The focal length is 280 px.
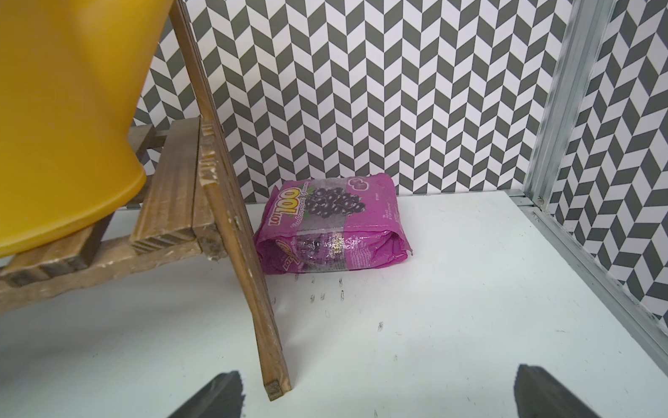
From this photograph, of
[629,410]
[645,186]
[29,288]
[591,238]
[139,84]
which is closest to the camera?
[29,288]

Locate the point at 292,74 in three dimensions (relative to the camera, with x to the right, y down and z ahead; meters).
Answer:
(-0.055, -0.175, 0.404)

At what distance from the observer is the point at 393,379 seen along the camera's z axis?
219 mm

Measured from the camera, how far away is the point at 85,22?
13.1cm

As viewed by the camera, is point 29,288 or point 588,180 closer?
point 29,288

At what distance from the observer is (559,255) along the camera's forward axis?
329mm

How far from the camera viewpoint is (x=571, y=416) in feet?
0.208

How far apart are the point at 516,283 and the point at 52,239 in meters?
0.363

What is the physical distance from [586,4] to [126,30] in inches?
18.72

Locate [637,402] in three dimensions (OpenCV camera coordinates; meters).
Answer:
(0.229, 0.136, 0.192)

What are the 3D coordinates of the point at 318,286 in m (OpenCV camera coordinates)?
(-0.016, 0.080, 0.307)

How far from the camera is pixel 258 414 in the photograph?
0.206 meters

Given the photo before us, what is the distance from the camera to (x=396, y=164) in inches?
18.16

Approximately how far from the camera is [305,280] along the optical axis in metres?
0.316

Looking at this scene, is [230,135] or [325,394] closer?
[325,394]

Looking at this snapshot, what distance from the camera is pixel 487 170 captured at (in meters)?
0.456

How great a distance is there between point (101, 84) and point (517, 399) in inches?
7.86

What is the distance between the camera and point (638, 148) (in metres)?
0.297

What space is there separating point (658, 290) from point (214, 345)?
45.9 cm

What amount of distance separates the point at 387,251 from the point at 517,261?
0.523 feet

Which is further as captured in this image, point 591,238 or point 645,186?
point 591,238

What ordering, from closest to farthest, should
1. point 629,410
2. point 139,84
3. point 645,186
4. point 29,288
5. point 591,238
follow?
point 29,288, point 139,84, point 629,410, point 645,186, point 591,238

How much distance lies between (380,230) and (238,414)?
0.228 metres
